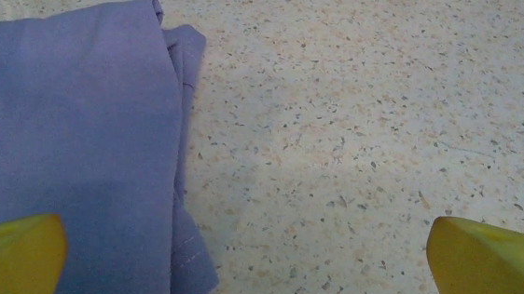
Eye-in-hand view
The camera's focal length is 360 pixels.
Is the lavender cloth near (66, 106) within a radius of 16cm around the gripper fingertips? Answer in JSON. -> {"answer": true}
